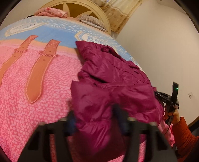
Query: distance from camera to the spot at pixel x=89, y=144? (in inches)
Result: About 3.4 in.
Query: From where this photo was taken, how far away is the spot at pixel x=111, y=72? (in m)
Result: Roughly 0.205 m.
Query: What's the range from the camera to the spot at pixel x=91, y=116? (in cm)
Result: Looks like 10.5 cm.
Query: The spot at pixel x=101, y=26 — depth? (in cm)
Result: It's roughly 107.4 cm from the lens.
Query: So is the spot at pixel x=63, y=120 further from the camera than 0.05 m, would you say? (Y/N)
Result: Y.
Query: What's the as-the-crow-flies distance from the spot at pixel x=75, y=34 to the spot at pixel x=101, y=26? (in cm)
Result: Looks like 104.5 cm.
